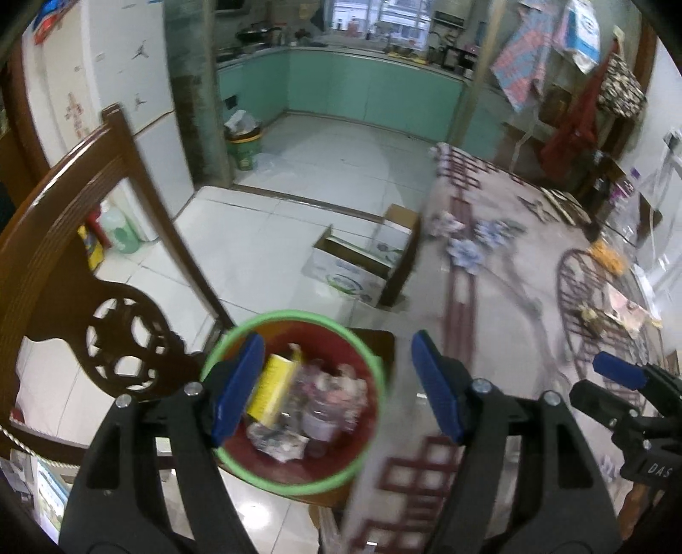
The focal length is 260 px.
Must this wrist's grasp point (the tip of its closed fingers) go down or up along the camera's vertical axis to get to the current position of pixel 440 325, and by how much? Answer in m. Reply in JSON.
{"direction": "down", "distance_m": 0.032}

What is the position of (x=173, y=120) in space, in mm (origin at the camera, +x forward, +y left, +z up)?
(1039, 896, 790)

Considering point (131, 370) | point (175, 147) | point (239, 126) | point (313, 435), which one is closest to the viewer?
point (313, 435)

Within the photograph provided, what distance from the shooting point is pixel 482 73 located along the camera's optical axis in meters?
0.676

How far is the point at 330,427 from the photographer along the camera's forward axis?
0.362 metres

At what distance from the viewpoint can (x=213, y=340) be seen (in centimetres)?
50.2

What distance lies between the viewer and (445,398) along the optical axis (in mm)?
75

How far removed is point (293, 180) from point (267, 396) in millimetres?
1491

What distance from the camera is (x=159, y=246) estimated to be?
1.214 meters

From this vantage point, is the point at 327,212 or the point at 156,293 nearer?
the point at 156,293

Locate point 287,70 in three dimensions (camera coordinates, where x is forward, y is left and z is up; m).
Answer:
(1.964, 0.496, 1.897)

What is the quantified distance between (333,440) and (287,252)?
3.229ft

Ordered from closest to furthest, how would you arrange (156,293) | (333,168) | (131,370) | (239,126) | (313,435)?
1. (313,435)
2. (131,370)
3. (156,293)
4. (239,126)
5. (333,168)

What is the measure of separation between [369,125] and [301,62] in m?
0.933

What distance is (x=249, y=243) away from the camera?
50.16 inches

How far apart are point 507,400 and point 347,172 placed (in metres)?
1.802

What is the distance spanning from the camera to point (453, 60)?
1.725 m

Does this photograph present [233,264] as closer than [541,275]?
No

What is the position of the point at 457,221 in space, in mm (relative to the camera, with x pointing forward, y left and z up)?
(395, -193, 75)

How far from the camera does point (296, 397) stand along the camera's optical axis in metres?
0.398

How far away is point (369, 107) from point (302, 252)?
174.6cm

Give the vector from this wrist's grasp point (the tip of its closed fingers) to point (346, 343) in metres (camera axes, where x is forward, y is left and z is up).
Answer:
(0.215, -0.010, -0.069)

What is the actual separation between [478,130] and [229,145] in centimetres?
144.7

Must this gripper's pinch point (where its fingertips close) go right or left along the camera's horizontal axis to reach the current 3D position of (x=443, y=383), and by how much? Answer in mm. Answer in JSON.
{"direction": "right", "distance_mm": 36}

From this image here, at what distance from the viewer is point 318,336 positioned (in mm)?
372

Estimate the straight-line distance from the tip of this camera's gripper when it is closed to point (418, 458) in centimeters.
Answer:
17.4

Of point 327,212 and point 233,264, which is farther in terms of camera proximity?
point 327,212
